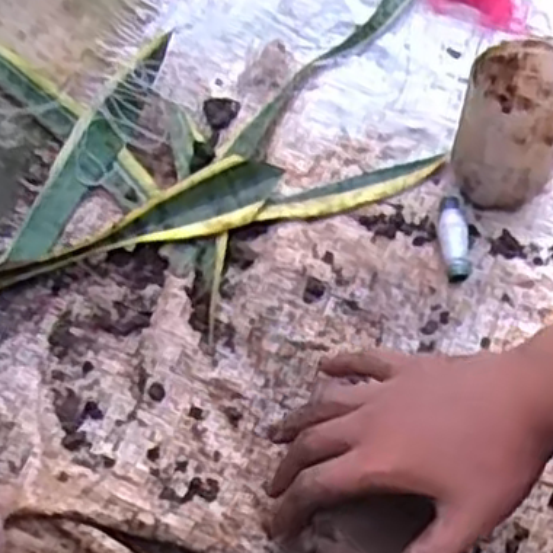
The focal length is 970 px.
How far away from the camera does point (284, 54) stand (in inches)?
27.99

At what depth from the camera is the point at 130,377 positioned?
0.616 m

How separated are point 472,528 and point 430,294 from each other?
0.215 metres

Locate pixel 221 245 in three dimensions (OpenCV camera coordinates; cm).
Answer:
(-3.6, -2.0, 64.6)

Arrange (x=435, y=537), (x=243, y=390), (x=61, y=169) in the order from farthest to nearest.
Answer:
(x=61, y=169), (x=243, y=390), (x=435, y=537)

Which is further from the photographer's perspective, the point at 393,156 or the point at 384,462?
the point at 393,156

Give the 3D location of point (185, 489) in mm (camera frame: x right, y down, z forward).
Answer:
(-54, 126, 571)

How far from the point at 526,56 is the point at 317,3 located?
0.603 ft

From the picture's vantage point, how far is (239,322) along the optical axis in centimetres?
63.0

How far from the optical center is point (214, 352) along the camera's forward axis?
0.623 m

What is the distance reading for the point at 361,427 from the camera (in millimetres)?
485

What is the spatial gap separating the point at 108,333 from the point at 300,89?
226mm

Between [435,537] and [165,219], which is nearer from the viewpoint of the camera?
[435,537]

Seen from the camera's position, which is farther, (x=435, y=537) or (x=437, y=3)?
(x=437, y=3)

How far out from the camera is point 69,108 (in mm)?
702

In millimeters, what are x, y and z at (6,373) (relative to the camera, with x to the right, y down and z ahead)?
(-168, 60, 608)

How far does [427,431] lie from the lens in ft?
1.521

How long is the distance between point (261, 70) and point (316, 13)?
0.222 feet

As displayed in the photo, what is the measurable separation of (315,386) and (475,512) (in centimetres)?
18.0

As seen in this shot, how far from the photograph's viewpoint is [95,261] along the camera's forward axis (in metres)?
0.652

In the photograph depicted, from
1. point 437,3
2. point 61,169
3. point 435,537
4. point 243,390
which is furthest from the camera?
point 437,3

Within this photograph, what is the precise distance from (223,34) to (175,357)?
256mm

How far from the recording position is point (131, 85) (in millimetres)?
674
